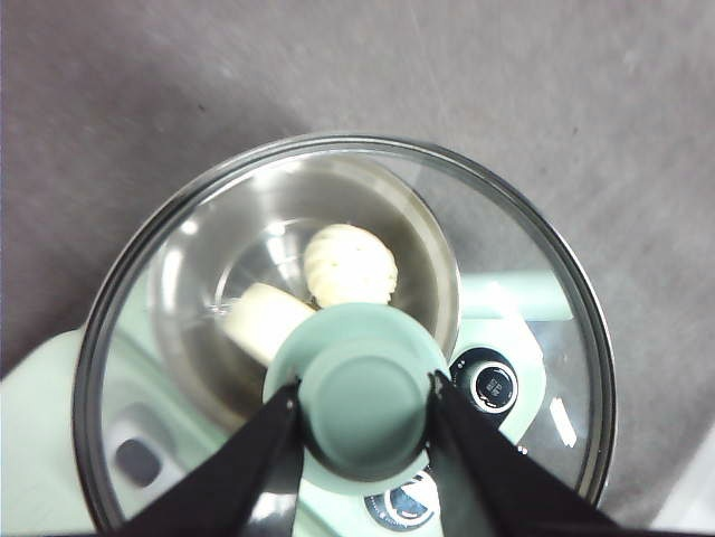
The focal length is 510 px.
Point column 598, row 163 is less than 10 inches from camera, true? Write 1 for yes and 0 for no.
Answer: 0
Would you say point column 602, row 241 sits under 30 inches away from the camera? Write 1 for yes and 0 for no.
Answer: 1
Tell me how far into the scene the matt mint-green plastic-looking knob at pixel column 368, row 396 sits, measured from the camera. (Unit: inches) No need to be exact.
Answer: 4 inches
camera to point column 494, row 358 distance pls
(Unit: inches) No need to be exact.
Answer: 13 inches
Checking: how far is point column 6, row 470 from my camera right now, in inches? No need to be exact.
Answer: 10 inches
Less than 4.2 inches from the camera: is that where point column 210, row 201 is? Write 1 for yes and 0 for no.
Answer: 0
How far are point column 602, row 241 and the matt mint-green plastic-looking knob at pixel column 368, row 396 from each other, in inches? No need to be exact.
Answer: 16 inches
